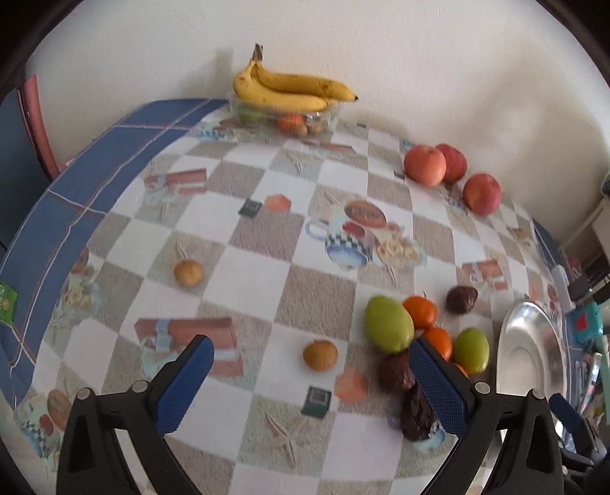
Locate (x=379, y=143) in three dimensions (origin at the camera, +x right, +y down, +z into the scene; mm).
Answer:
(137, -240, 393)

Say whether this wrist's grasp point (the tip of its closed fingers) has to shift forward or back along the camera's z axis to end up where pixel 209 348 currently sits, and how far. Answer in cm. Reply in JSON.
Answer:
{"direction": "back", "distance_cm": 2.9}

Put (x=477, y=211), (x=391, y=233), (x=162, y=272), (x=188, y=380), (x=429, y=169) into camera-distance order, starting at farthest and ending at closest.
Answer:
(x=477, y=211) > (x=429, y=169) > (x=391, y=233) > (x=162, y=272) > (x=188, y=380)

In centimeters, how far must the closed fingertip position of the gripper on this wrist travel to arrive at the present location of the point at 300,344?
6.2

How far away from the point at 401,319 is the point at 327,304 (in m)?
0.068

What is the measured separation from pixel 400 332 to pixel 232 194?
22.7 cm

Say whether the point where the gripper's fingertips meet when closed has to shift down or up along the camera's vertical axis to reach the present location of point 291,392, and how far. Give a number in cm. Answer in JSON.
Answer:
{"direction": "down", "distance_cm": 6.2}

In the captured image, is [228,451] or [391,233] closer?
[228,451]

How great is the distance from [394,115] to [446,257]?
0.329m

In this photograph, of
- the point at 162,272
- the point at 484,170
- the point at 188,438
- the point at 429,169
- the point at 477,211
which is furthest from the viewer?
the point at 484,170

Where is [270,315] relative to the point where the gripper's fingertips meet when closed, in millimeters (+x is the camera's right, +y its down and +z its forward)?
(-33, 6, 63)

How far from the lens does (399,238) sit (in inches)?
10.43

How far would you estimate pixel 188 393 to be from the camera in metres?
0.076

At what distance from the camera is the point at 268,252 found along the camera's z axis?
0.225m

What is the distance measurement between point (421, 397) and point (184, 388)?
6.79 inches

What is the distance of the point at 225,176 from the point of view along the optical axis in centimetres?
26.6

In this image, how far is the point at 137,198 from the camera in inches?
9.05

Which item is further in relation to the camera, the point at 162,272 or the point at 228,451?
the point at 162,272

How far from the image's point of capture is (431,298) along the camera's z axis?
0.232 m

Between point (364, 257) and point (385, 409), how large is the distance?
5.98 inches

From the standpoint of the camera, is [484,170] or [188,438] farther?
[484,170]

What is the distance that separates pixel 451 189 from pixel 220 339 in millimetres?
446

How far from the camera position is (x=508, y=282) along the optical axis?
0.266 meters

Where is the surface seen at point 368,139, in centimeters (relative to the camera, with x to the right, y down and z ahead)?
(11.5, -24.7, 39.3)

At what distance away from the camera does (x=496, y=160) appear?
0.376 m

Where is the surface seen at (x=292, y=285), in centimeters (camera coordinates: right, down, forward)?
(-1.5, 1.6, 21.2)

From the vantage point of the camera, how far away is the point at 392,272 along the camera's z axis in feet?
0.788
